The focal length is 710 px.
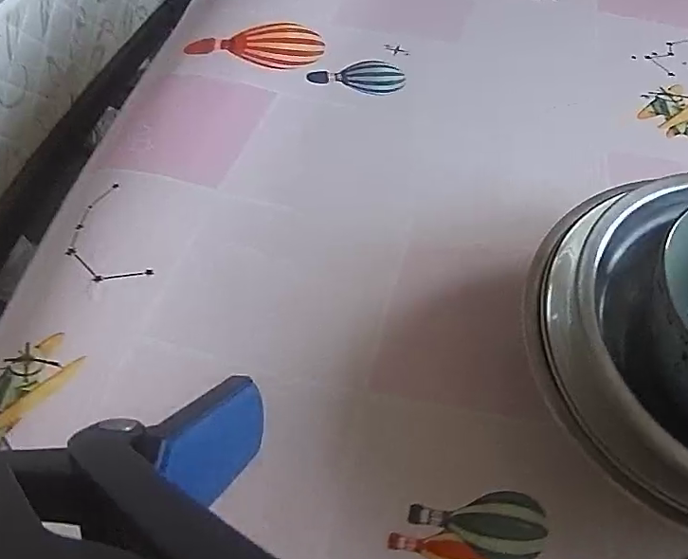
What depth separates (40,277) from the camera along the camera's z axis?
327mm

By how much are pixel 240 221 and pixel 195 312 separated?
60 mm

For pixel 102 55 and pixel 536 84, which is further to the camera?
pixel 102 55

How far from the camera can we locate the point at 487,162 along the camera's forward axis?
1.270 ft

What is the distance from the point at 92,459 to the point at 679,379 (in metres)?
0.193

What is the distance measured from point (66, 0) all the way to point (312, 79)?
1.469 ft

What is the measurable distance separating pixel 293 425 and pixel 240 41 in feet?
0.976

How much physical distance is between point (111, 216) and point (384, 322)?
15.2 centimetres

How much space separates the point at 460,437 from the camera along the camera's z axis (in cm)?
26.9

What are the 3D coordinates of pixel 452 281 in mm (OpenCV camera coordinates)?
(50, 1, 325)

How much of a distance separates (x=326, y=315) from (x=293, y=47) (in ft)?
0.768

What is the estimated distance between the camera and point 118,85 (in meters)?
0.895

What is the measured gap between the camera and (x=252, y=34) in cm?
47.4

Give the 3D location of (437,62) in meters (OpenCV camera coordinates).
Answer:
(0.061, -0.147, 0.462)

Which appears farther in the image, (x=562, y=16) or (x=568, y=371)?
(x=562, y=16)

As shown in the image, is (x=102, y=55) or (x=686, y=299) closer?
(x=686, y=299)

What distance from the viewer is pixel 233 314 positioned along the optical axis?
0.311 m

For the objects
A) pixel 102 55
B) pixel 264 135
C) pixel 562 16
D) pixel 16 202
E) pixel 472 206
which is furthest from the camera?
pixel 102 55

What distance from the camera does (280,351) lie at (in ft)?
0.977

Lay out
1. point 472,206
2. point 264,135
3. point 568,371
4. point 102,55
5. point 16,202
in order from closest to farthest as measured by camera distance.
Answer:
1. point 568,371
2. point 472,206
3. point 264,135
4. point 16,202
5. point 102,55

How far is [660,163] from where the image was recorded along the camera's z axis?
38.8 cm

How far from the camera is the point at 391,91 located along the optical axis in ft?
1.429

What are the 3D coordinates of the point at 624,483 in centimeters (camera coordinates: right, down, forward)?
(8.9, 6.9, 21.3)
